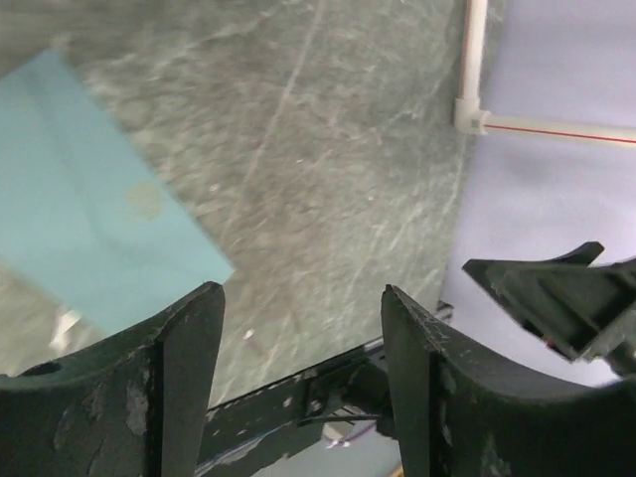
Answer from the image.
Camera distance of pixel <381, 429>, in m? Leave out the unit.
0.535

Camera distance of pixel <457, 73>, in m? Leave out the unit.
0.592

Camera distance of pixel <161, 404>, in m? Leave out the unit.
0.091

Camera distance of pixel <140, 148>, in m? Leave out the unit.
0.308

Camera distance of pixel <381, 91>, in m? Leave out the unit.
0.486

